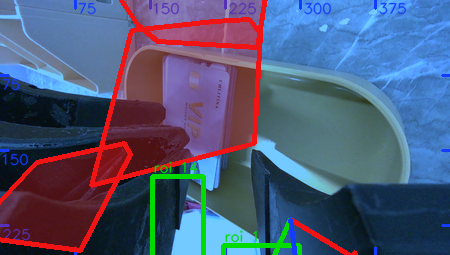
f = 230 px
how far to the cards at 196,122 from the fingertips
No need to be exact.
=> 3 centimeters, roughly.
